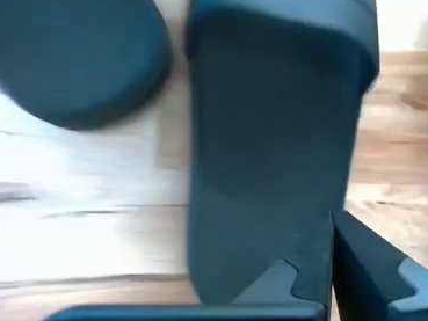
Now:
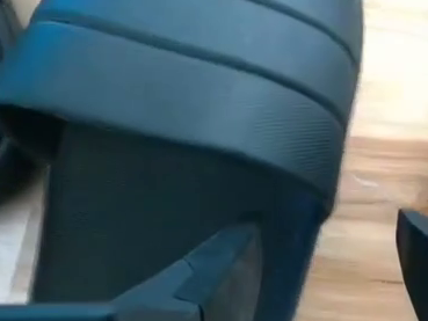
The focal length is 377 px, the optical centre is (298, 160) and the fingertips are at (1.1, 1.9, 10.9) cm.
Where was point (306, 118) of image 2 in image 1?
[357, 12]
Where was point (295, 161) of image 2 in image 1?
[357, 34]
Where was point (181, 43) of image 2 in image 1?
out of view
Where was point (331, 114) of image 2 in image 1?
[368, 12]
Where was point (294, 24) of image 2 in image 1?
out of view
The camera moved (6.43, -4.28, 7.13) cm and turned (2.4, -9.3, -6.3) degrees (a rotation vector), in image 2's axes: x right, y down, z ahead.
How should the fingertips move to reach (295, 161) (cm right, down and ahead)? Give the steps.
In image 1: (357, 34)
Lens distortion: small
With the camera's turn undone = (357, 34) rotated by (-2.4, 9.3, 6.3) degrees = (434, 57)
Parallax in x = 434 - 295 = 139 px
Pixels from centre = 434 - 298 = 136 px
Depth = (focal length · move right - pixels from centre · move ahead) / parallax = (377 · 6.43 - 136 · 7.13) / 139 = (2424.11 - 969.68) / 139 = 1454.43 / 139 = 10.5 cm
Right of the camera = (x - centre x) · depth / focal length = (295 - 298) · 10.5 / 377 = -0.1 cm
Down from the camera = (y - centre y) · depth / focal length = (161 - 160) · 10.5 / 377 = 0.0 cm
From the fingertips = (right, down, depth) - fingertips = (-0.1, 0.0, 10.5) - (1.1, 1.9, 10.9) = (-1.2, -1.9, -0.4) cm
Between the fingers? no
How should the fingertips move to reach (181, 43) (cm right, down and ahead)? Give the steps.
In image 1: out of view, so can't triangulate
Estimated depth ≈ 9.4 cm
Right of the camera = (x - centre x) · depth / focal length = (181 - 298) · 9.4 / 377 = -2.9 cm
Down from the camera = (y - centre y) · depth / focal length = (43 - 160) · 9.4 / 377 = -2.9 cm
From the fingertips = (right, down, depth) - fingertips = (-2.9, -2.9, 9.4) - (1.1, 1.9, 10.9) = (-4.0, -4.8, -1.5) cm
Between the fingers? no
